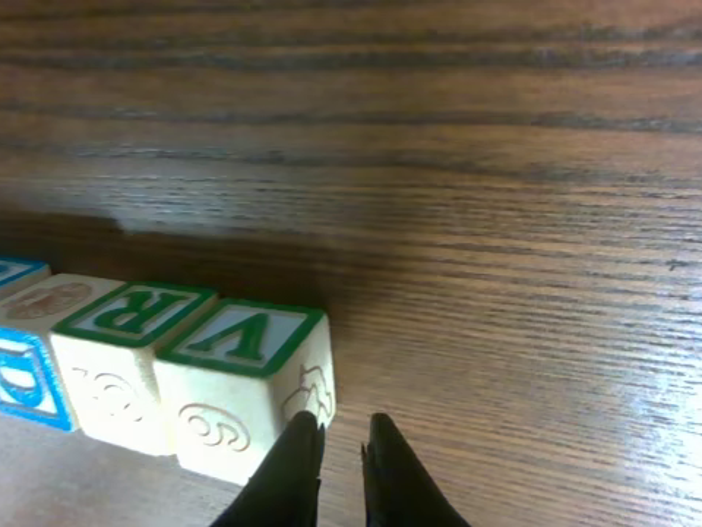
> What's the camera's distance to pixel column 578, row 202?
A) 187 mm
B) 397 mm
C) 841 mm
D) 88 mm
D
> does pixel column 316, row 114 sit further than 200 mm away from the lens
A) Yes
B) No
B
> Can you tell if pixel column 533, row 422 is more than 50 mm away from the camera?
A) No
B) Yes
B
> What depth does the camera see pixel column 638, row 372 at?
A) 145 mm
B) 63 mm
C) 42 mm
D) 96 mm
D
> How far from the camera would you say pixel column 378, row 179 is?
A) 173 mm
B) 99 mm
B
